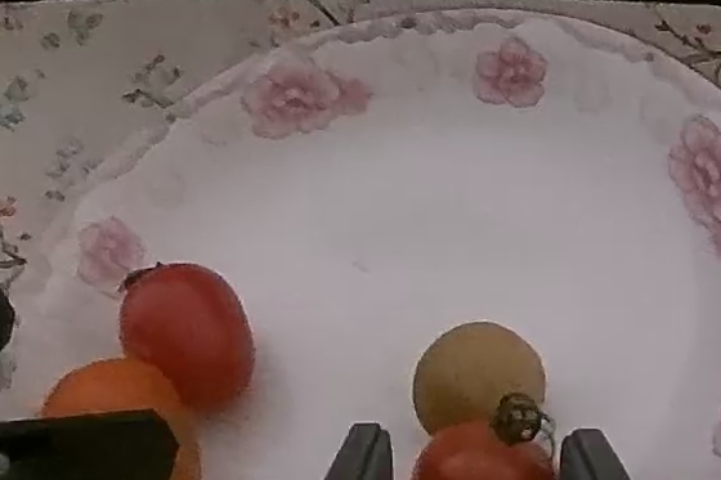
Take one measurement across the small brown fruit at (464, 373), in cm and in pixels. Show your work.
Real size ~ 2.6 cm
Edge pixels: (413, 388), (537, 354)
Size in pixels = sqrt((537 - 413)**2 + (388 - 354)**2) = 129 px
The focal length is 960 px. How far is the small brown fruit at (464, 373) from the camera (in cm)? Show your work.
Depth = focal length * real size / size in pixels = 960 * 2.6 / 129 = 19.3 cm
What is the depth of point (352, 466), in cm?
12.3
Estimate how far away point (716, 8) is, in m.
0.276
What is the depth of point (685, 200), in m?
0.214
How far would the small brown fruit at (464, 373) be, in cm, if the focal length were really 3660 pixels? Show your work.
Depth = focal length * real size / size in pixels = 3660 * 2.6 / 129 = 73.8 cm
